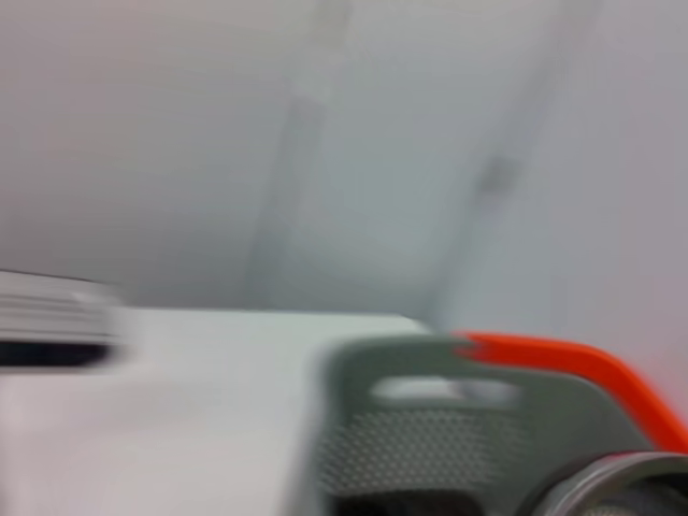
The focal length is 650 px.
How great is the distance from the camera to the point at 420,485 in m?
0.529

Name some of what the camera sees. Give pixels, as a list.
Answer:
- teacup (618, 484)

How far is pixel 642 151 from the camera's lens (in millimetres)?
502

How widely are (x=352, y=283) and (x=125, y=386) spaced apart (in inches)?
13.04

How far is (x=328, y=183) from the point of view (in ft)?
2.454

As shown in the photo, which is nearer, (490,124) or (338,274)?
(490,124)

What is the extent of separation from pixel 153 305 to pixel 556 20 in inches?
21.73

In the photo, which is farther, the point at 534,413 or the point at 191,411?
the point at 191,411

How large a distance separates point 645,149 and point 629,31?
0.345 feet

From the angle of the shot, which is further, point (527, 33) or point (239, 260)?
point (239, 260)

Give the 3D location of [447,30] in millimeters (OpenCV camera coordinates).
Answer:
(96, -227, 645)

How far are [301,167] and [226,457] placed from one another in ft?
1.084

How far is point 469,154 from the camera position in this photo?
2.359 ft

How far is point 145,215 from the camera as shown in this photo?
0.749 metres

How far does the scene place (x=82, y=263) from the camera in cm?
77.9

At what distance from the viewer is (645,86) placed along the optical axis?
50.7 centimetres

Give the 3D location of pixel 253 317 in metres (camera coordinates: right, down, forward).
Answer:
(-0.106, 0.062, 0.710)

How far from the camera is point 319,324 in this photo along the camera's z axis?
729 millimetres
